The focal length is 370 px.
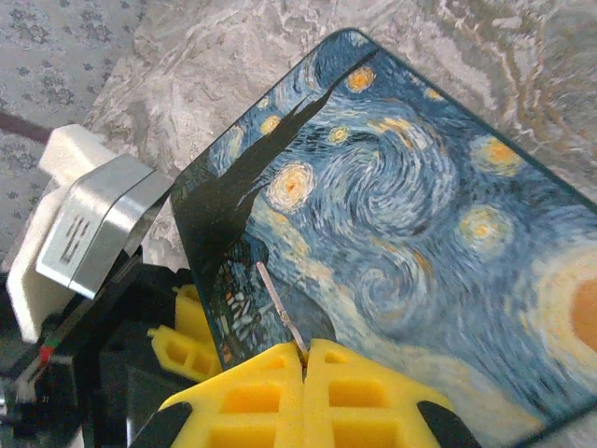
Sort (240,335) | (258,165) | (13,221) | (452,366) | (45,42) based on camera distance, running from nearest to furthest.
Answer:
(452,366)
(240,335)
(258,165)
(45,42)
(13,221)

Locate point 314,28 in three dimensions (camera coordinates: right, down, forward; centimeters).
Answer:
(1.3, -16.6, 30.8)

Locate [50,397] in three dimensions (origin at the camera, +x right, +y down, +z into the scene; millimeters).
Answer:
(-91, 63, 132)

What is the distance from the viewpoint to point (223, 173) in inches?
7.19

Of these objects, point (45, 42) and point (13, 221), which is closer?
point (45, 42)

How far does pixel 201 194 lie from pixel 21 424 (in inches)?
4.54

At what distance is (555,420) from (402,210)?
2.75 inches

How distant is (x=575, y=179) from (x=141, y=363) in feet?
0.667

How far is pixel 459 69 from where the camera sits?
21.9cm

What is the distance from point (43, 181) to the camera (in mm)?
577

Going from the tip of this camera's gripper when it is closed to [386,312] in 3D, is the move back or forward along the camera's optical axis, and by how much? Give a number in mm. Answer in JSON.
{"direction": "forward", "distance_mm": 23}

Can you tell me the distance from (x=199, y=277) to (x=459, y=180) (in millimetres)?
119

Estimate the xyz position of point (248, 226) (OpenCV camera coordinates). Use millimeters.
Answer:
(-22, 1, 159)

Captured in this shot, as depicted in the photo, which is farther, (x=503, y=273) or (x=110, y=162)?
(x=110, y=162)

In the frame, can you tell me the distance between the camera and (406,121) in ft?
0.448

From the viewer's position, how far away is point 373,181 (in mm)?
134

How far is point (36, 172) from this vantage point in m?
0.567

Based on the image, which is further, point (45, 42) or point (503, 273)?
point (45, 42)

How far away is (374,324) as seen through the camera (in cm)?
11.7

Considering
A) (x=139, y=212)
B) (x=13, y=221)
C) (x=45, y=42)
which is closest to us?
(x=139, y=212)

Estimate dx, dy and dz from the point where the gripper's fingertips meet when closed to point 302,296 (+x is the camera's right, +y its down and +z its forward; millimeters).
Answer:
(0, -9, 38)

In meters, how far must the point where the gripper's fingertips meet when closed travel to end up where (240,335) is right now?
0.060

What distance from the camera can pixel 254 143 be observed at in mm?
178

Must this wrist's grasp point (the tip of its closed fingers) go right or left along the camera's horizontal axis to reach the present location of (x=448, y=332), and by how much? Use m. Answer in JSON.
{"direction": "right", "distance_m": 0.042}

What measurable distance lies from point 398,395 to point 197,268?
12.7 cm

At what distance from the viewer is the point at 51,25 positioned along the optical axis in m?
0.523

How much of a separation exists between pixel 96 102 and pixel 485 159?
569 mm
